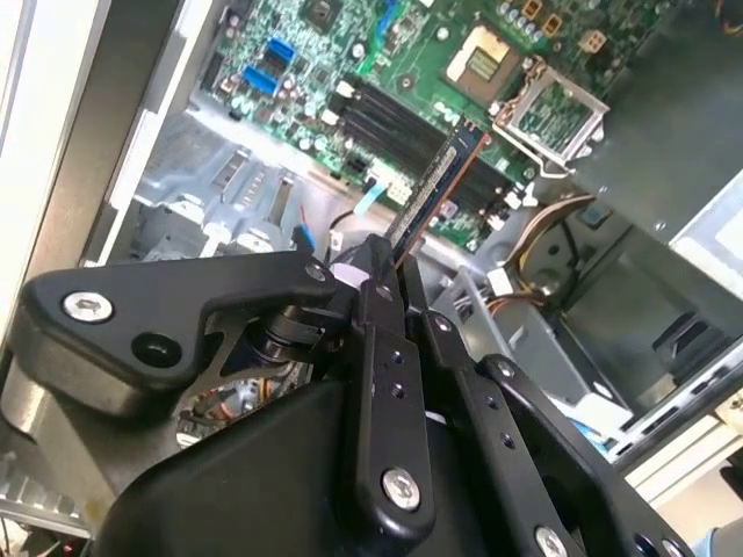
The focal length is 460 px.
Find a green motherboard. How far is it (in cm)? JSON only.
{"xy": [447, 58], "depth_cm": 31.4}
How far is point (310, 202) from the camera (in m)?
0.372
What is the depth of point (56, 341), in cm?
6.0
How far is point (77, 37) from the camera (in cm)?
16.1
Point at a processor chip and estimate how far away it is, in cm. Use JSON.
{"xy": [485, 60], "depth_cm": 31.6}
